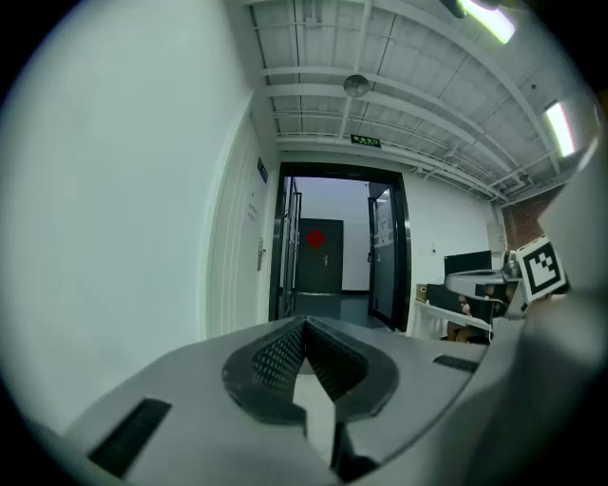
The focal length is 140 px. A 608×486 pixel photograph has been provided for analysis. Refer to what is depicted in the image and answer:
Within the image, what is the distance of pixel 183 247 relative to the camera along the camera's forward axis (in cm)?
43.8

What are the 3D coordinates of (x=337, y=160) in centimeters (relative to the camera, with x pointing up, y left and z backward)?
(125.5, -52.6, -194.6)

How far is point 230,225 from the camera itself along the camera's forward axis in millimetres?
826

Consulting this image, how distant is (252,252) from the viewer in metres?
1.207

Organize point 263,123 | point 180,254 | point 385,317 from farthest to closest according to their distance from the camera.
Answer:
1. point 385,317
2. point 263,123
3. point 180,254

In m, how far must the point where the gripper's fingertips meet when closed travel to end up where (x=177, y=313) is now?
0.562

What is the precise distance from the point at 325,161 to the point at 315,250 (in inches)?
109.62

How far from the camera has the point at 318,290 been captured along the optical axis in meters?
4.182

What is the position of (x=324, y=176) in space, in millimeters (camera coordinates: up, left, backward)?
(1082, -344, -2131)

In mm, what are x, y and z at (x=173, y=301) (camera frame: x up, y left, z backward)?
(-197, 443, -373)

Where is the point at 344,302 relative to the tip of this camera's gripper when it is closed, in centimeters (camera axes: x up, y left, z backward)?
(-140.0, -103.1, -324.7)

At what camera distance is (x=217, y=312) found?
0.673 m

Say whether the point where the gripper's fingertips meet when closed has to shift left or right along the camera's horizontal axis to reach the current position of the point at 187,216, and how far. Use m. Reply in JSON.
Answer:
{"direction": "left", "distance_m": 0.438}

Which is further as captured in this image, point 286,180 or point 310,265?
point 310,265

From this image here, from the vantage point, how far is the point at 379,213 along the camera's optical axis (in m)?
2.362

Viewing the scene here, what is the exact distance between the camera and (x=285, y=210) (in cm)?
199.8

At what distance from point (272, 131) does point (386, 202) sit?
196.0 cm

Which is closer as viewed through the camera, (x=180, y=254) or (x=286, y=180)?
(x=180, y=254)

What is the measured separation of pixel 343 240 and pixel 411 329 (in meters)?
3.092

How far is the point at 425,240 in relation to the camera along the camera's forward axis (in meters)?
1.725

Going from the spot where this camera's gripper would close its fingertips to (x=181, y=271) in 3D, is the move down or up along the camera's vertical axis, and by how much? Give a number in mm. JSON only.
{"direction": "down", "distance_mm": 44}

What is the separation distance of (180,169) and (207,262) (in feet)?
1.236

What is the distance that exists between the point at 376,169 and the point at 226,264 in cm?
232.1

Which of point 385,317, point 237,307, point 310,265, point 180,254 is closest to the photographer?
point 180,254

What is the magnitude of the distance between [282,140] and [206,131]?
1442mm

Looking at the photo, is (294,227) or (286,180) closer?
(286,180)

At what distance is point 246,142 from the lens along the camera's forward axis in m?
0.895
